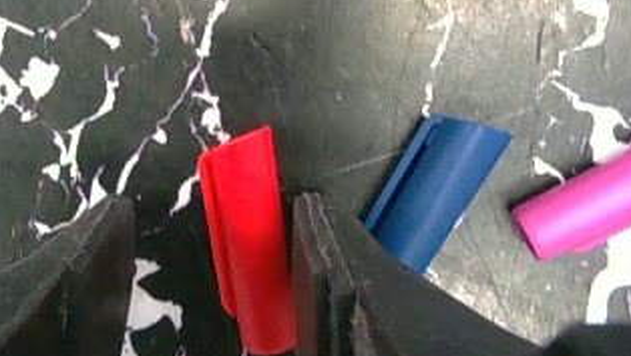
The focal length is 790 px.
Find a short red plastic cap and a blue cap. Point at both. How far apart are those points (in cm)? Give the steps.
Short red plastic cap: pixel (238, 171), depth ~ 14.2 cm
Blue cap: pixel (451, 153), depth ~ 14.1 cm
Difference across the image ~ 3.8 cm
Depth difference = 14.2 - 14.1 = 0.1 cm
Total distance = sqrt(difference across the image**2 + depth difference**2) = sqrt(3.8**2 + 0.1**2) = 3.8 cm
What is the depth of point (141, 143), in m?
0.153
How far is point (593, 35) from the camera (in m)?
0.146
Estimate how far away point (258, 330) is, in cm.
14.8
